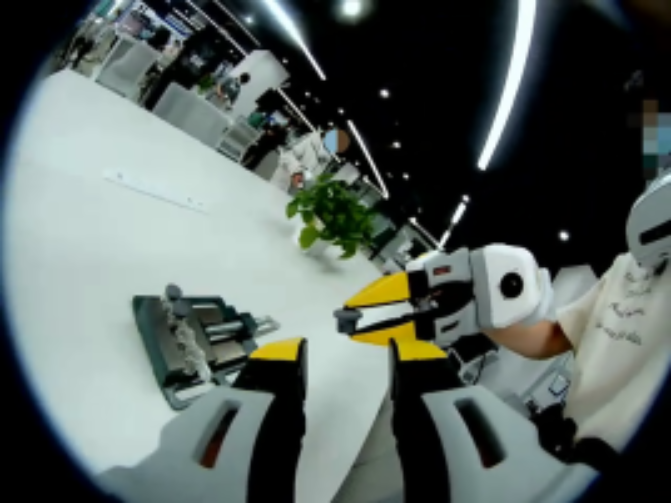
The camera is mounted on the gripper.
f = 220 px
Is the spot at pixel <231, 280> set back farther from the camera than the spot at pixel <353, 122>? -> no
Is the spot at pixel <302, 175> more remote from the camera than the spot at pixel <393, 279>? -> yes
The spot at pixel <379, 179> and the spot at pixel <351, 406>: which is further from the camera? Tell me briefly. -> Farther: the spot at pixel <379, 179>
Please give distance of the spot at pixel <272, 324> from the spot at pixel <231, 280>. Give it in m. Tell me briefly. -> Looks like 0.11 m.
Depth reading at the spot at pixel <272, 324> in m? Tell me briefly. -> 0.35 m.
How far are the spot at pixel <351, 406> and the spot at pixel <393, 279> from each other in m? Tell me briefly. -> About 0.31 m.
